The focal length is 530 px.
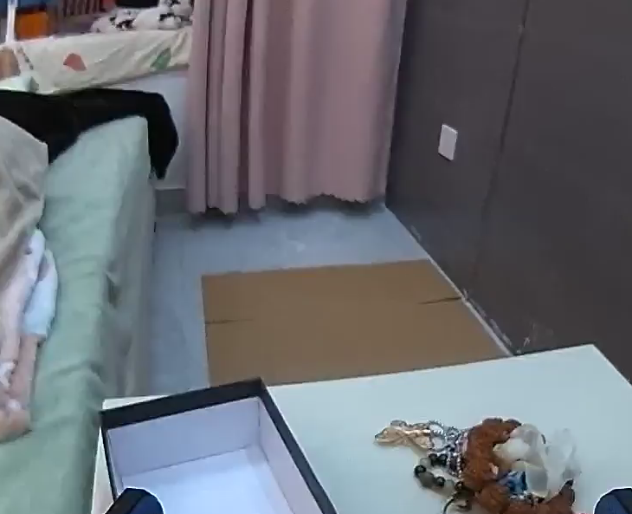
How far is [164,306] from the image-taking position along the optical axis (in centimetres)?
132.2

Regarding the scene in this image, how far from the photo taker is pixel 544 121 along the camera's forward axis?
1.033 metres

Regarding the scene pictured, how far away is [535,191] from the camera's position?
107.8 cm

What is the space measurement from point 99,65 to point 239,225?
0.723 m

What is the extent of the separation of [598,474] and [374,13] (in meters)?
1.527

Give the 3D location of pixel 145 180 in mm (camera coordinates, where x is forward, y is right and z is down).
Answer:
(1132, -378, -175)

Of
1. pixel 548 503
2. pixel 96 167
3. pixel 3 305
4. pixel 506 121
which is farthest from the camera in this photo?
pixel 506 121

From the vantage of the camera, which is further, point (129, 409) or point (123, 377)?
point (123, 377)

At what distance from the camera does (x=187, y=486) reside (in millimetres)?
306

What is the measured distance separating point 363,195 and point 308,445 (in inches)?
60.34

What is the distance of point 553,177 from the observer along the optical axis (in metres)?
1.011

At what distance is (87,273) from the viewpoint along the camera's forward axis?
580mm

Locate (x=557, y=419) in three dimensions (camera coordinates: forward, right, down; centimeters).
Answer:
(36.9, 18.7, 12.3)

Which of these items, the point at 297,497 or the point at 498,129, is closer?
the point at 297,497

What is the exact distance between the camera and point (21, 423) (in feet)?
1.105

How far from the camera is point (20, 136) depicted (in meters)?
0.686

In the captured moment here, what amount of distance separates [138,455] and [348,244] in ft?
4.518

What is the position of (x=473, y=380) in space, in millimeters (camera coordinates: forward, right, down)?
(413, 128, 99)

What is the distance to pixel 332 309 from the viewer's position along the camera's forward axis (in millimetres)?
1328

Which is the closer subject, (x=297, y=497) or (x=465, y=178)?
(x=297, y=497)

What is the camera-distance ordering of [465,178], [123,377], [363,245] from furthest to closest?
[363,245], [465,178], [123,377]

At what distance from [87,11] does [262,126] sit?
3.931 ft

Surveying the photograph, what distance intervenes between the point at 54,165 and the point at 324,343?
0.697 m
